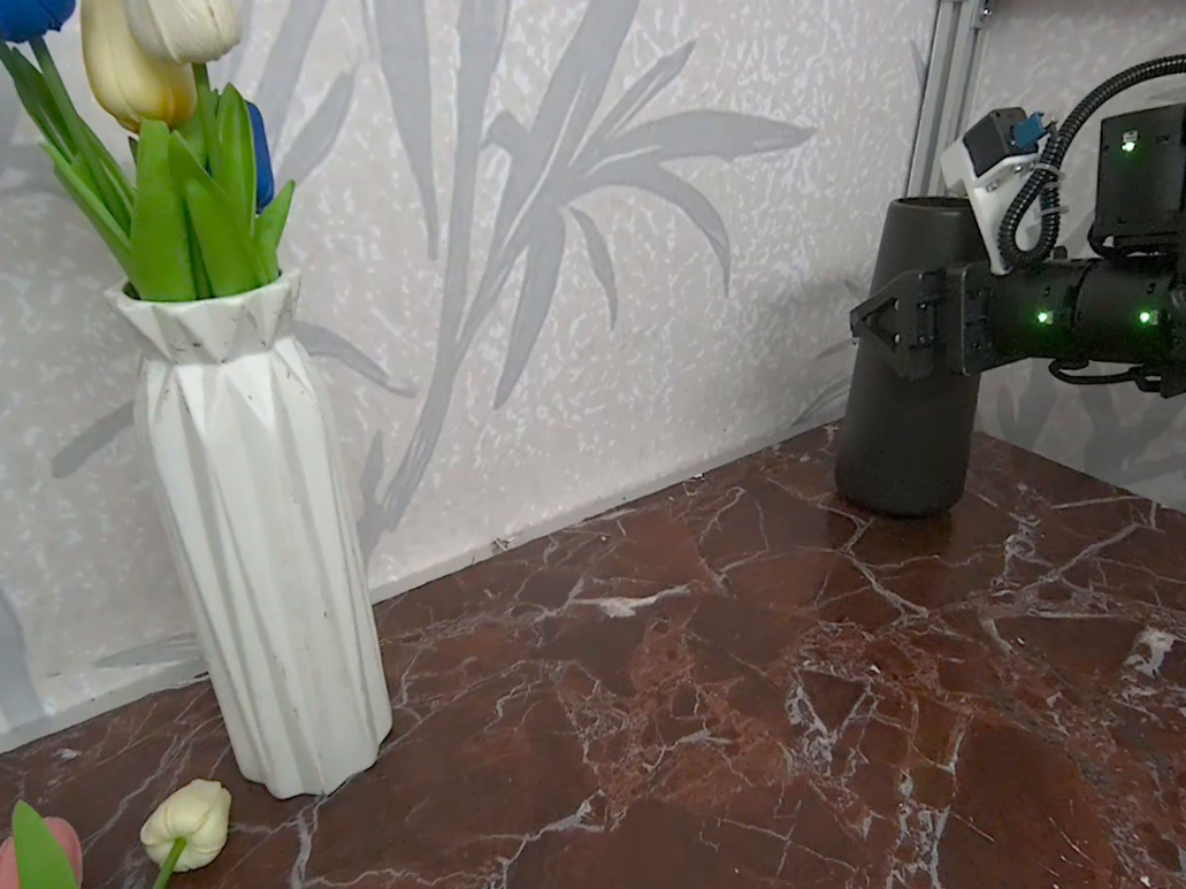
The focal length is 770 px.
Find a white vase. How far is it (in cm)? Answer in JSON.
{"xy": [231, 403], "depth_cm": 30.7}
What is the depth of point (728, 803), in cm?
39.6
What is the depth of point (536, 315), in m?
0.582
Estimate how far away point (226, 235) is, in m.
0.281
